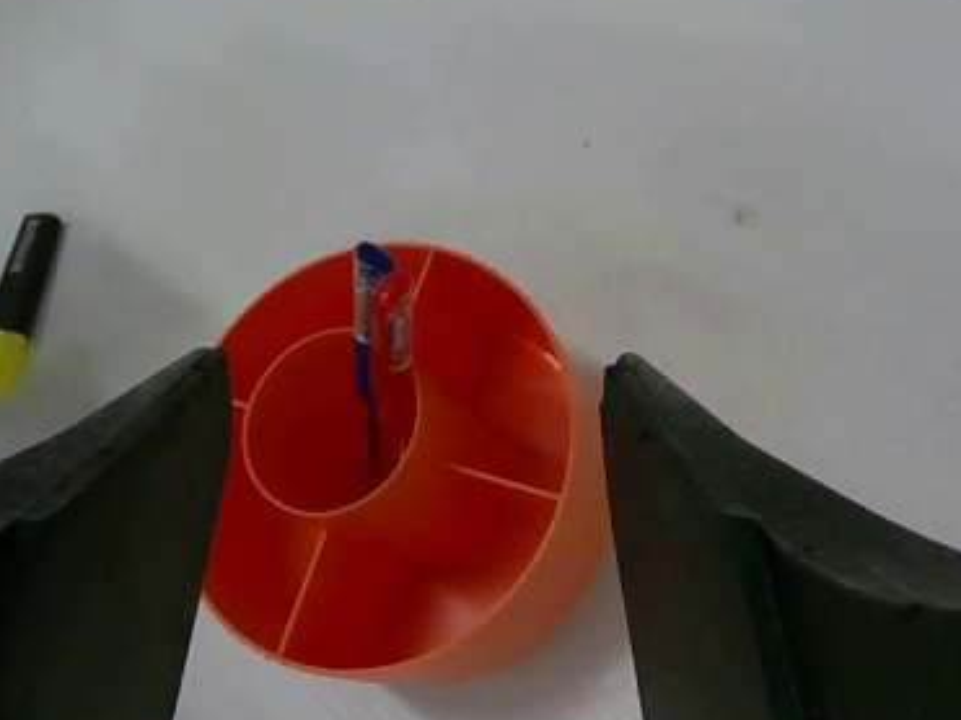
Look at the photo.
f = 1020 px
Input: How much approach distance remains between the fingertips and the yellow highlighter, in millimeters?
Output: 222 mm
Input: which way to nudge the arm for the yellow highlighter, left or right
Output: left
